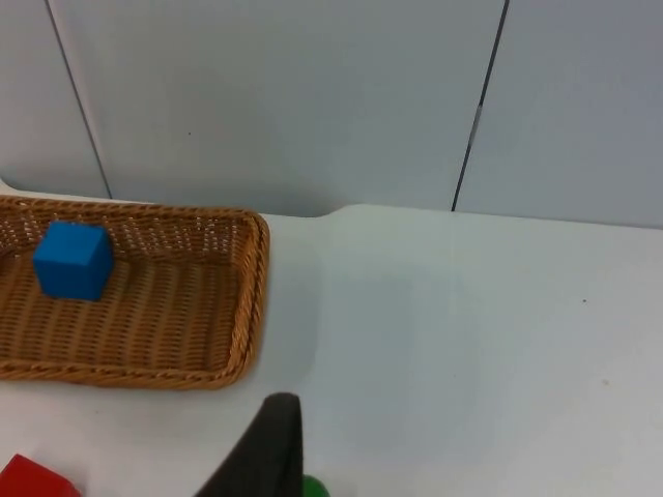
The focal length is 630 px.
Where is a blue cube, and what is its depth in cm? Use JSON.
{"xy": [73, 259], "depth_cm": 56.9}
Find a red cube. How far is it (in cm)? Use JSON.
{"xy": [24, 478], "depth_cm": 46.0}
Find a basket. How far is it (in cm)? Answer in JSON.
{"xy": [173, 323], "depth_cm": 59.2}
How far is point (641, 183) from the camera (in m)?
0.660
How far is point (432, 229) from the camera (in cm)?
70.0
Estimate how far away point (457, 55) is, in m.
0.565
